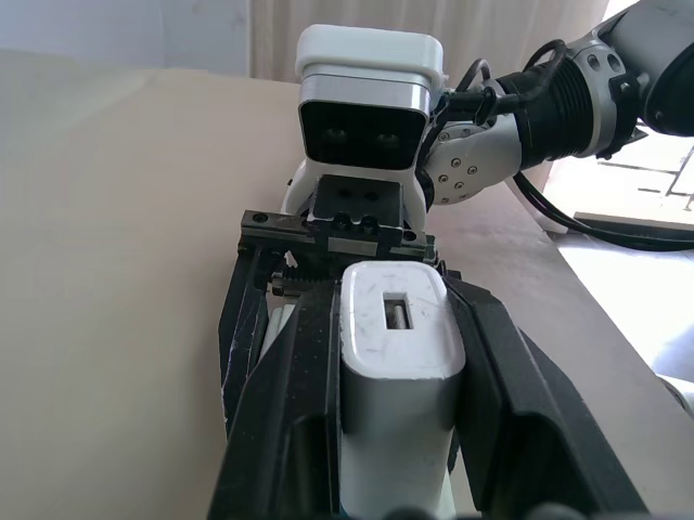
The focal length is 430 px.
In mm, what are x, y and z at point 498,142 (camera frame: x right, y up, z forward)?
(84, 66, 234)

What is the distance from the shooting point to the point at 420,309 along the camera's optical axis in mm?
84

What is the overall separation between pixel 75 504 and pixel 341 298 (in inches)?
4.38

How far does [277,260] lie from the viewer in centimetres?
16.6

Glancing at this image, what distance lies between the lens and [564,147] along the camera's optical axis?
245 millimetres

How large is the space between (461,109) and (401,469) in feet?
0.395

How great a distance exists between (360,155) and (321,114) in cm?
2.5

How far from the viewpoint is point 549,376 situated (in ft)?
0.212

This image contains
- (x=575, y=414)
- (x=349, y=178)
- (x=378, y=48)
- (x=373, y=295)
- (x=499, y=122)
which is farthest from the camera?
(x=499, y=122)

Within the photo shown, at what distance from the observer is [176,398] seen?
16.1cm

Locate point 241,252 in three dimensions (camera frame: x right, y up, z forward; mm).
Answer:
(-39, 4, 162)

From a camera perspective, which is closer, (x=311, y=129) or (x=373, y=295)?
(x=373, y=295)

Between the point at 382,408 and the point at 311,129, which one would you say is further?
the point at 311,129

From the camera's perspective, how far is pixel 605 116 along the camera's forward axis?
0.230 meters

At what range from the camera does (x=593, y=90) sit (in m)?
0.226

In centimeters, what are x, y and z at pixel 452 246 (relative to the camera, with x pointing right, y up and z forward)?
(7.0, 1.1, 28.4)

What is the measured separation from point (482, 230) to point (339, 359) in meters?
0.256

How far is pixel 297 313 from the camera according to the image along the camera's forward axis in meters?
0.079

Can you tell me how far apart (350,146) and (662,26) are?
19.7 centimetres

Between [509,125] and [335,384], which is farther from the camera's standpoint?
[509,125]

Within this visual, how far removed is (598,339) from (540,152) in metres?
0.108

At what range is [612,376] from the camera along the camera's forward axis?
0.651 ft

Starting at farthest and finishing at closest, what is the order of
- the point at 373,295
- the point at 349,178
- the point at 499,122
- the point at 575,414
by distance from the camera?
1. the point at 499,122
2. the point at 349,178
3. the point at 373,295
4. the point at 575,414
